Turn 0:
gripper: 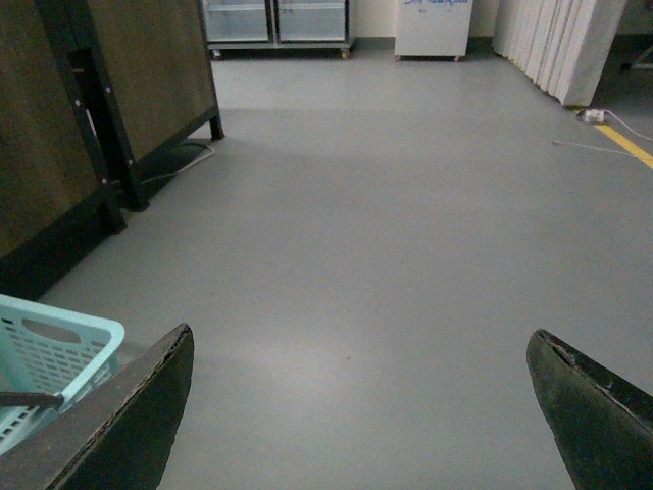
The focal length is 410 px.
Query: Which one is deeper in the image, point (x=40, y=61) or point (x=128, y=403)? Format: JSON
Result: {"answer": "point (x=40, y=61)"}
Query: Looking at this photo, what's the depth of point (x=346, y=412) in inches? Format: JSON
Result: {"answer_in": 26}
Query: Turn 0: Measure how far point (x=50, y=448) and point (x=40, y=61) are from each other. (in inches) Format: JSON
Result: {"answer_in": 43}
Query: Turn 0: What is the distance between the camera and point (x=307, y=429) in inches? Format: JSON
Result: {"answer_in": 25}
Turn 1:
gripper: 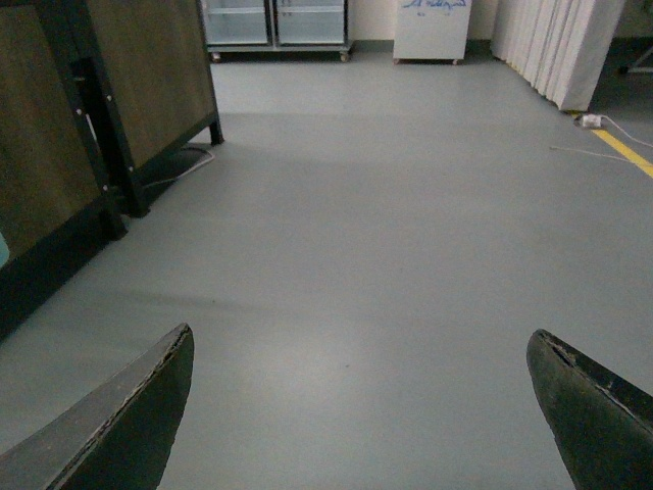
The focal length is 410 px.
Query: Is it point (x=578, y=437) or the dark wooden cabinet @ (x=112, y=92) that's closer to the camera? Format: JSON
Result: {"answer": "point (x=578, y=437)"}
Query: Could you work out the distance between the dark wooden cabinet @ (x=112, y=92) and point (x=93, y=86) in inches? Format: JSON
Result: {"answer_in": 2}
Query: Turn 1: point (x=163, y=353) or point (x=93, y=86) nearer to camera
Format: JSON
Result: {"answer": "point (x=163, y=353)"}
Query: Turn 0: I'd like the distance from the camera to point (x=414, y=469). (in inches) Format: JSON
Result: {"answer_in": 23}
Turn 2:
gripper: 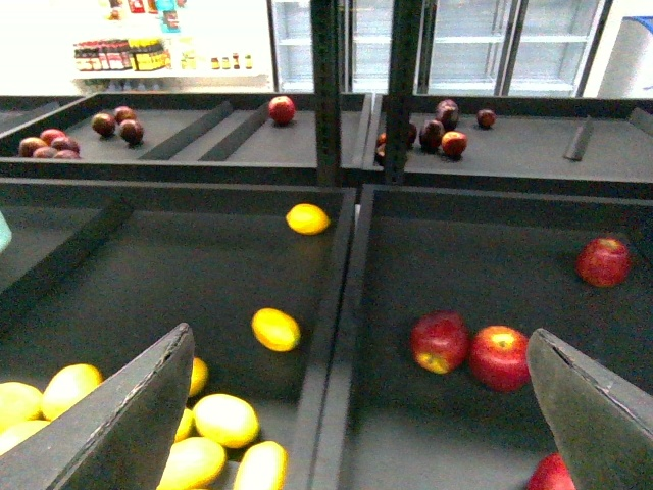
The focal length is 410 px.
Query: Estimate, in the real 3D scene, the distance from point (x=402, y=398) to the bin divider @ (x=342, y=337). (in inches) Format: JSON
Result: {"answer_in": 5}
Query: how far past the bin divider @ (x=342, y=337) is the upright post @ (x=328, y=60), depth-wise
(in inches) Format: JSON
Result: {"answer_in": 10}
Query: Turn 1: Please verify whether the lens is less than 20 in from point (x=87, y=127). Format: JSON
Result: {"answer": false}
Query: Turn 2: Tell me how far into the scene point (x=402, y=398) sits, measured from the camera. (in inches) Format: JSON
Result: {"answer_in": 21}
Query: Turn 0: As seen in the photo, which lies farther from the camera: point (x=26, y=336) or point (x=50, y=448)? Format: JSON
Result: {"answer": "point (x=26, y=336)"}
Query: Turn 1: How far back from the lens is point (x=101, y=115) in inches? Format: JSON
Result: {"answer_in": 43}
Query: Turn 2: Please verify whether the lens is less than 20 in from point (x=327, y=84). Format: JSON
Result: {"answer": false}
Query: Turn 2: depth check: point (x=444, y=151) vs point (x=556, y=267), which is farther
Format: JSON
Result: {"answer": "point (x=444, y=151)"}
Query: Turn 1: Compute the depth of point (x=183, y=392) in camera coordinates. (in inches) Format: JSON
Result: {"answer_in": 4}
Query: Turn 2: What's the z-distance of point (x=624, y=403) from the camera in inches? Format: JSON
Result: {"answer_in": 3}
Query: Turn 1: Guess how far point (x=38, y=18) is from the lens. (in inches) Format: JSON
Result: {"answer_in": 34}
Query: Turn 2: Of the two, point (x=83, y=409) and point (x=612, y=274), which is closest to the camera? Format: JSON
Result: {"answer": "point (x=83, y=409)"}
